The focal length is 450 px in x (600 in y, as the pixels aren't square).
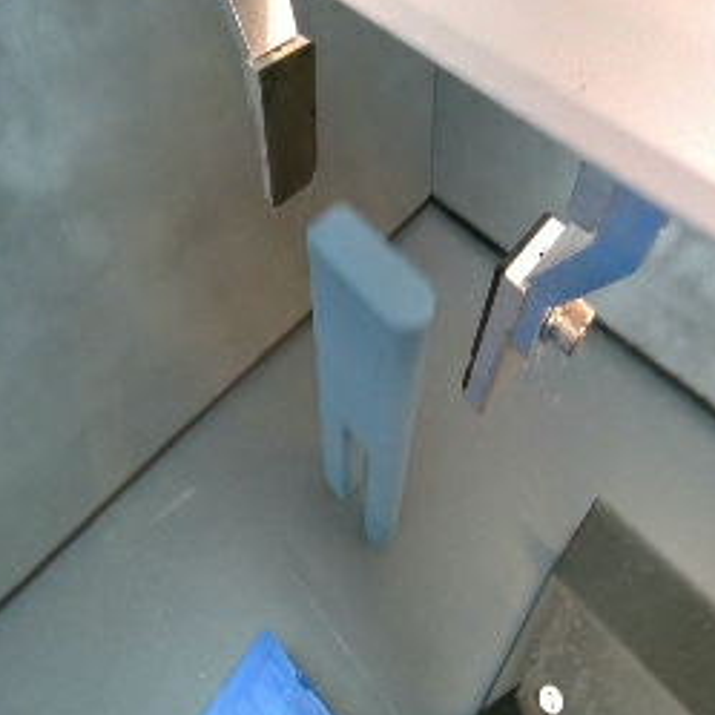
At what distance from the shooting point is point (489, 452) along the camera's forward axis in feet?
0.968

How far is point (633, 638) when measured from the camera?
23.4 centimetres

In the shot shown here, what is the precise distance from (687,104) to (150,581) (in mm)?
280

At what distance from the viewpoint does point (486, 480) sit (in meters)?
0.286

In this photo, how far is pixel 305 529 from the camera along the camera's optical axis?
269 millimetres

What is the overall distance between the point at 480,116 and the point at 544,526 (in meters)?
0.253

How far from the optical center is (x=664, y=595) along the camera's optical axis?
0.740 ft

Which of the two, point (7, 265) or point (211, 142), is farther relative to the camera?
point (211, 142)

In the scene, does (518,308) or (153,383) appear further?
(153,383)

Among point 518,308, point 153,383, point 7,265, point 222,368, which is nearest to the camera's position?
point 518,308

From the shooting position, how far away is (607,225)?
0.087 meters

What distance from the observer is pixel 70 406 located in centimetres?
25.5

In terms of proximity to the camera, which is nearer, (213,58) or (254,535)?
(254,535)

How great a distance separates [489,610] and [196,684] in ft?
0.525

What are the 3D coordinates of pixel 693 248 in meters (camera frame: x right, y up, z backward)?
(0.228, 0.055, -0.307)

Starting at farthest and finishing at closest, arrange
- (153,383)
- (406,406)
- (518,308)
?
(153,383) > (406,406) > (518,308)

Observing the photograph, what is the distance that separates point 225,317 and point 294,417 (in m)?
0.069

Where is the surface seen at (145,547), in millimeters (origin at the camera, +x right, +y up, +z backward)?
(-126, -84, -262)

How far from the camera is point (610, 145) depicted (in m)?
0.063

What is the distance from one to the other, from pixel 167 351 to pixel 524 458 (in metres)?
0.235

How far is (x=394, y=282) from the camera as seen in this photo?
0.506ft

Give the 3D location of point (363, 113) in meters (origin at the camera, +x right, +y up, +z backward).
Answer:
(0.005, 0.146, -0.359)

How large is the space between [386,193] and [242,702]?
11.46 inches
